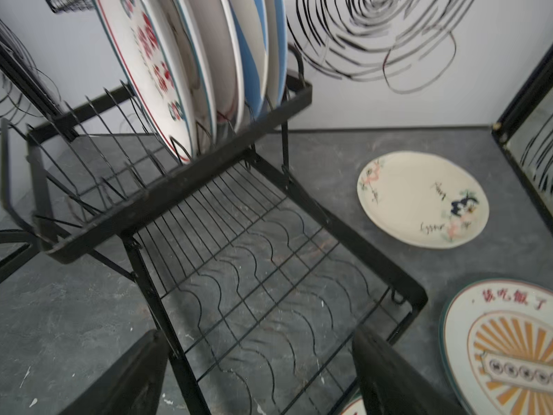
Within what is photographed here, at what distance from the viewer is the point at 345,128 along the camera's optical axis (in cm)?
60.7

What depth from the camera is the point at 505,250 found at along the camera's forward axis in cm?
37.8

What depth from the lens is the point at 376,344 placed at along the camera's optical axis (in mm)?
83

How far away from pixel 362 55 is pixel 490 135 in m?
0.307

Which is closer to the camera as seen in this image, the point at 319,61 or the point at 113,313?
the point at 113,313

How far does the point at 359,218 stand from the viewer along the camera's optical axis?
43.2 centimetres

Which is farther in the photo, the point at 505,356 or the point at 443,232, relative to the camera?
the point at 443,232

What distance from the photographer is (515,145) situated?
1.762 ft

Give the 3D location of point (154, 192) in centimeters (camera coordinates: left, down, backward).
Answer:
(9.7, -1.1, -17.6)

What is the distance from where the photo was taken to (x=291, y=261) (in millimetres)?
391

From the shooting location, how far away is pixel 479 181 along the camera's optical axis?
0.453m

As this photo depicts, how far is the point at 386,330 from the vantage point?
32.8cm

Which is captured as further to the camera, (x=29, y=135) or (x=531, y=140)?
(x=531, y=140)

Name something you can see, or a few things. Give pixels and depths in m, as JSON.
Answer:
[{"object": "character plate", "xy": [529, 346], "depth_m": 0.303}, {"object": "desk", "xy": [508, 251], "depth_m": 0.377}, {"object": "dish rack", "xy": [185, 172], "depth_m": 0.186}]

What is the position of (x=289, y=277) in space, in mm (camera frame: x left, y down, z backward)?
(-19, 105, -375)

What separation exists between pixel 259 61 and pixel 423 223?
0.364 metres

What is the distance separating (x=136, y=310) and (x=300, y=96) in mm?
391

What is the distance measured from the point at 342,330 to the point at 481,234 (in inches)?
10.62
